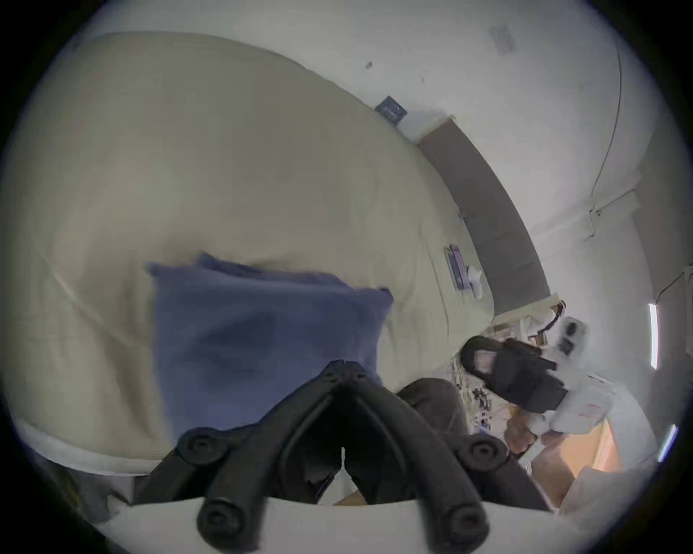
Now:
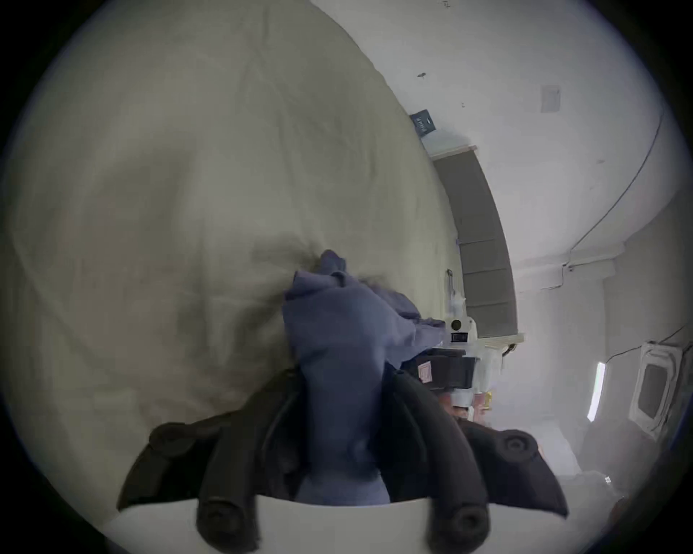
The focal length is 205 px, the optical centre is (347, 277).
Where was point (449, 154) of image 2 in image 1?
[430, 133]
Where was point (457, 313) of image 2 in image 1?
[475, 289]
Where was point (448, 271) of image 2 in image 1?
[451, 246]
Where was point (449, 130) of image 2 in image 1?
[420, 109]
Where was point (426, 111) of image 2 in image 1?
[389, 98]
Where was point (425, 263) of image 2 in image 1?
[393, 241]
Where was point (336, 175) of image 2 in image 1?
[229, 192]
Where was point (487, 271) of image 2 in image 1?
[500, 237]
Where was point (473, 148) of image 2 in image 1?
[451, 118]
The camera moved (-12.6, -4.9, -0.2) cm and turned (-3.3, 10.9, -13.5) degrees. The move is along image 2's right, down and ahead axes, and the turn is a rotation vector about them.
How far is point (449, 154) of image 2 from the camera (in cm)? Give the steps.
Match in image 1: (430, 133)
Lens distortion: too large to triangulate
Depth ≈ 106.2 cm
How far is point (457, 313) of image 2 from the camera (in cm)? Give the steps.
Match in image 1: (475, 289)
Lens distortion: too large to triangulate
Depth ≈ 76.9 cm
